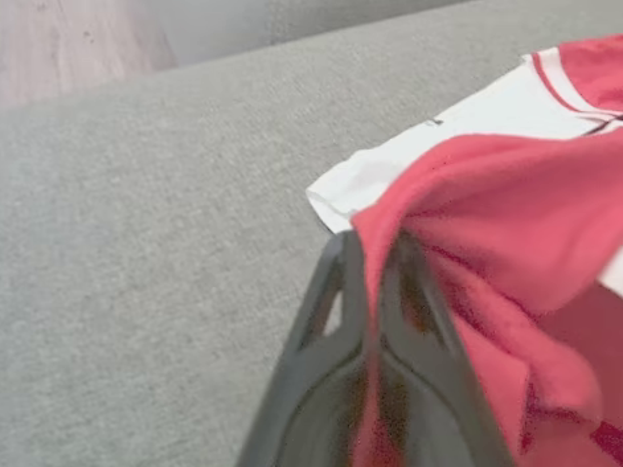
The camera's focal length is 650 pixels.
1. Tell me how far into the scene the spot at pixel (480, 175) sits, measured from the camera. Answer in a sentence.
The spot at pixel (480, 175) lies at roughly 97 millimetres from the camera.
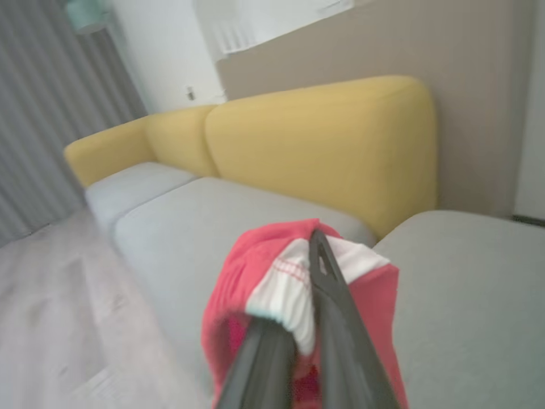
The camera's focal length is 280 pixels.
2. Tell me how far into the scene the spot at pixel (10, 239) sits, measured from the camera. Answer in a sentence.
The spot at pixel (10, 239) lies at roughly 2921 millimetres from the camera.
